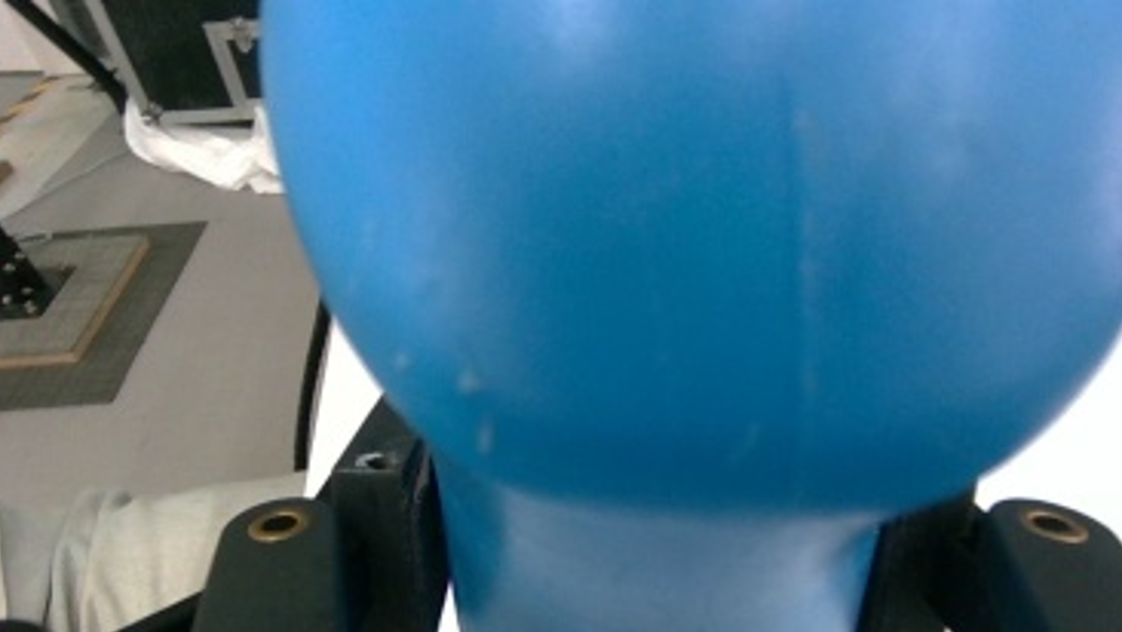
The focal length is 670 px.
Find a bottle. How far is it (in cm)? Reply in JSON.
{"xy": [709, 262], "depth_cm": 4.2}
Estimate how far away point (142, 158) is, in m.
1.882
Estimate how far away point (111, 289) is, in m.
1.435
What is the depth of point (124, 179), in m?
1.820
